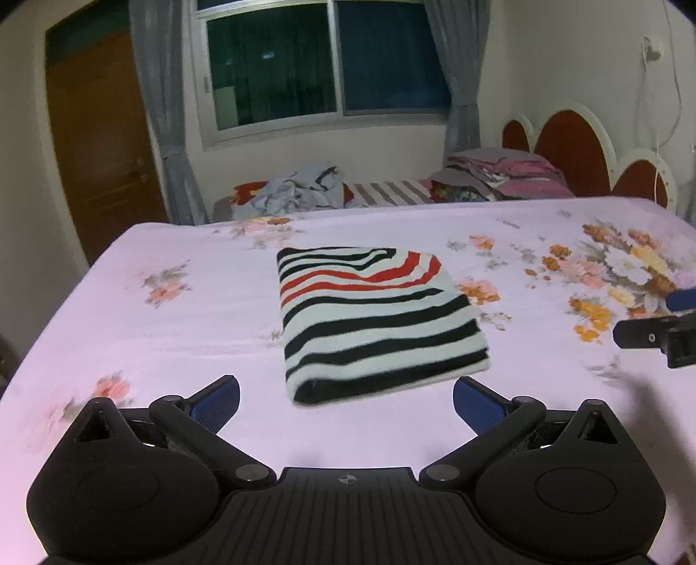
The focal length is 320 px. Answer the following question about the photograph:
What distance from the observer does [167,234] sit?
2.224 feet

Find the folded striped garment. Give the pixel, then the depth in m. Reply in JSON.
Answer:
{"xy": [370, 322], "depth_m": 0.348}

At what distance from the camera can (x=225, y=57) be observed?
152.0cm

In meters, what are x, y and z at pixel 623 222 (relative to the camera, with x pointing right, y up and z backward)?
(0.786, 0.224, -0.665)

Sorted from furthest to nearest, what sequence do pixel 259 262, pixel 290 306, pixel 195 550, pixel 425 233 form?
pixel 425 233 > pixel 259 262 > pixel 290 306 > pixel 195 550

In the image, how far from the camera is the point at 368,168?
1996 millimetres

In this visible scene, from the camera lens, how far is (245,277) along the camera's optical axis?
524 mm

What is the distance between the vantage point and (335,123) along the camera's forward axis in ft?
6.093

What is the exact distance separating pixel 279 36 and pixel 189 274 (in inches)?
74.46

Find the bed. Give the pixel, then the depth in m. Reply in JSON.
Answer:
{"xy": [174, 348], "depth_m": 0.382}

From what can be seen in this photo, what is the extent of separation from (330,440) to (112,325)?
392mm

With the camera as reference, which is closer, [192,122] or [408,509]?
[408,509]

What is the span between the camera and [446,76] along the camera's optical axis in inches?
66.75

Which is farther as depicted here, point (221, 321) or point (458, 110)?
point (458, 110)

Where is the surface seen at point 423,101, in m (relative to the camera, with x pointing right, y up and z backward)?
(0.512, 1.364, -1.882)

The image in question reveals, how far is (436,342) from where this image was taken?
13.07 inches

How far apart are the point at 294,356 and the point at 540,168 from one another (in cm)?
146.3

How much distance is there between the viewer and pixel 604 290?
0.444m

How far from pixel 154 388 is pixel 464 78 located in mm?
2317
